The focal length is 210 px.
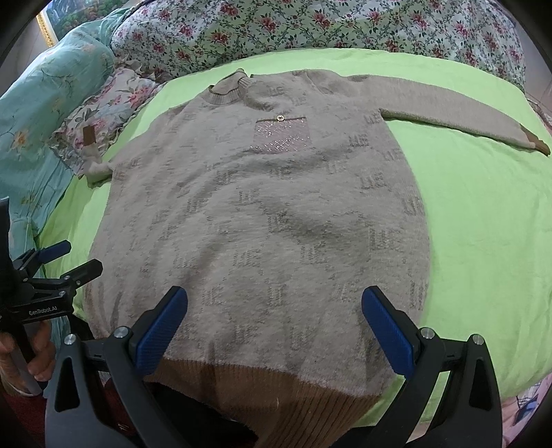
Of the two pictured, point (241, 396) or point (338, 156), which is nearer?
point (241, 396)

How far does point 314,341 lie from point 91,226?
16.78 inches

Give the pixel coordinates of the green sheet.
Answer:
(483,224)

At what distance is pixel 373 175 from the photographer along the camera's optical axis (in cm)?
18.4

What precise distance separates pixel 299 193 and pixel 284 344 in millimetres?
137

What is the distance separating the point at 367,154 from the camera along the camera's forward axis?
203 mm

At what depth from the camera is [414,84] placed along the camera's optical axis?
9.97 inches

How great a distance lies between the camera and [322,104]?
0.283m

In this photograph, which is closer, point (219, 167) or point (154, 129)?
point (219, 167)

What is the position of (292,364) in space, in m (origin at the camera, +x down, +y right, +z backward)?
(0.097, 0.013, -0.130)

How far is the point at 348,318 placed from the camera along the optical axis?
12.8 cm

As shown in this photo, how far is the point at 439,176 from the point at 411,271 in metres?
0.132

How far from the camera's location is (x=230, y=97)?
1.143ft

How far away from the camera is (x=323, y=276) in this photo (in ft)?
0.518

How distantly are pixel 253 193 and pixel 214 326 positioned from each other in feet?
0.453

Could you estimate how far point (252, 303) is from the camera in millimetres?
167

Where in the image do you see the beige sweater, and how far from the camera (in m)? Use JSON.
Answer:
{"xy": [262, 214], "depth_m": 0.207}

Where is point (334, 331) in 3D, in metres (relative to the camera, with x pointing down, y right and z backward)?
(0.070, 0.041, -0.129)

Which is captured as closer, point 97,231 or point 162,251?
point 162,251
